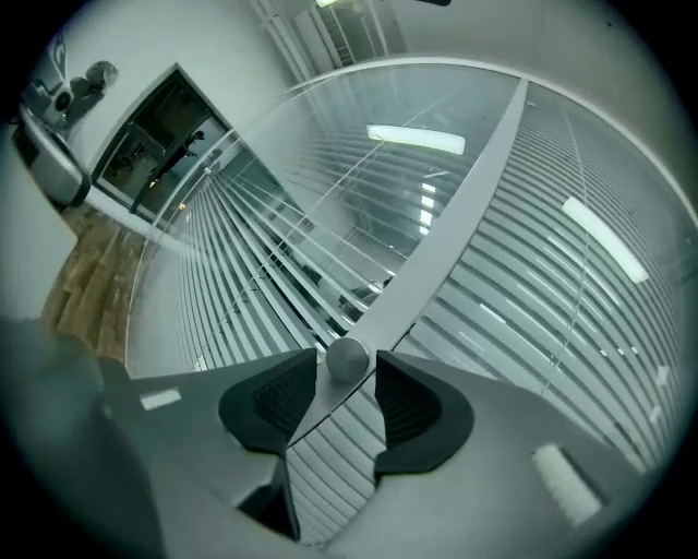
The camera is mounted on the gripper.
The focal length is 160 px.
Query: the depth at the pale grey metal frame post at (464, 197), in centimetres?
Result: 13.2 centimeters, roughly.
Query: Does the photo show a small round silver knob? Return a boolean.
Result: True
